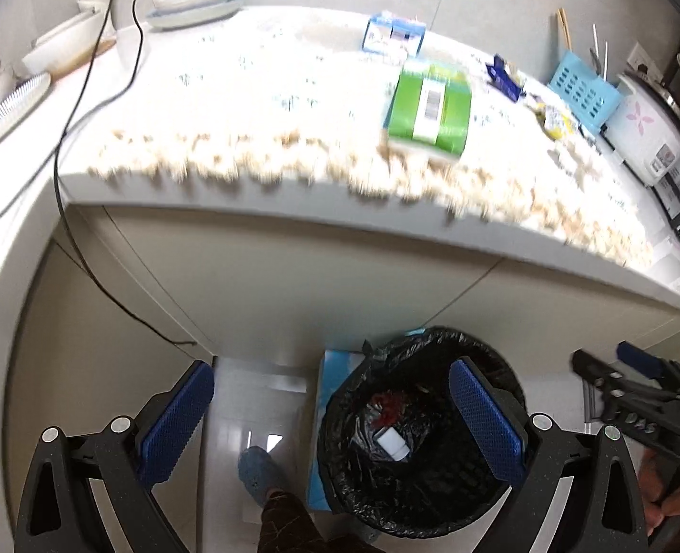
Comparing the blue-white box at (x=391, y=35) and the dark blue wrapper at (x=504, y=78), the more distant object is the dark blue wrapper.
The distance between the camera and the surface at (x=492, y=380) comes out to 359 mm.
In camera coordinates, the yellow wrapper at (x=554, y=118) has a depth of 261 mm.
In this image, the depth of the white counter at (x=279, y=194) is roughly 176 mm.
